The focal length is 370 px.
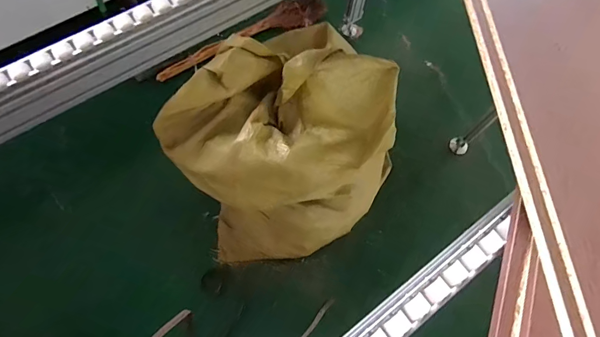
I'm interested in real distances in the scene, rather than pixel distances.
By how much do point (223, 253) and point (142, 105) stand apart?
99.1 centimetres

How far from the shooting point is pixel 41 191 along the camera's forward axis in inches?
63.99

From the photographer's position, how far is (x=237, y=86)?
3.305 feet

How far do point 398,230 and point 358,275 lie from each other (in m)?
0.26

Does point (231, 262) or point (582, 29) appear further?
point (231, 262)

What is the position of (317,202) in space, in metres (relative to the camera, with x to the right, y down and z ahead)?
(0.055, 0.107, 1.157)

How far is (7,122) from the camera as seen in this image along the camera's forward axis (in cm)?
67.7

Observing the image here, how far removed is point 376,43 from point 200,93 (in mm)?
1174

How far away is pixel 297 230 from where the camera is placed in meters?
1.21

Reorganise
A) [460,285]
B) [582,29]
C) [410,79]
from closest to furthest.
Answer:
[460,285] < [582,29] < [410,79]

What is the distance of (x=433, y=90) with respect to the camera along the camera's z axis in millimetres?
1698

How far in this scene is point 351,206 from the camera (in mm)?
1223

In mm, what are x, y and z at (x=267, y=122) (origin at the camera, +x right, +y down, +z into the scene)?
(-89, -126, 1012)

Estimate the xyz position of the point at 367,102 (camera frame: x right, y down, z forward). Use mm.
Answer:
(170, -168, 939)

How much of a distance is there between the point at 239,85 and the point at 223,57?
8.9 cm

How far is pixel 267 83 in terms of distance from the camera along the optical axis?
105.3cm

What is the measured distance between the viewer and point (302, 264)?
4.614 ft

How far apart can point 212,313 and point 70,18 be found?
126.1 cm

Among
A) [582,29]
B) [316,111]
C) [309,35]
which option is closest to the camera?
[582,29]

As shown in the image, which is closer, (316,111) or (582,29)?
(582,29)

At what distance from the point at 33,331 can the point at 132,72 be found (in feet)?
4.07

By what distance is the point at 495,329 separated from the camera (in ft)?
1.56

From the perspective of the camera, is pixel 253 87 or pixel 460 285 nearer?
pixel 460 285
